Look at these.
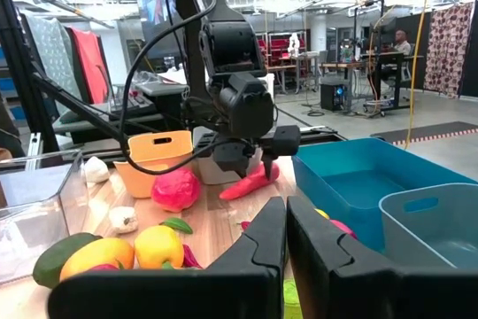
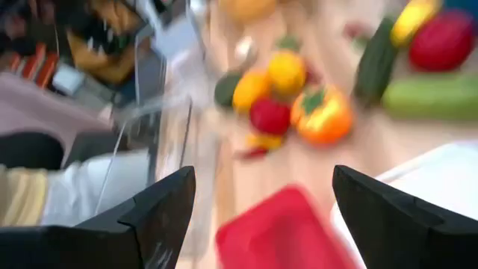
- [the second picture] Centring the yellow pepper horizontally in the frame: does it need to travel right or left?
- left
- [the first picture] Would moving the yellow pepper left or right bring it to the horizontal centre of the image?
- right
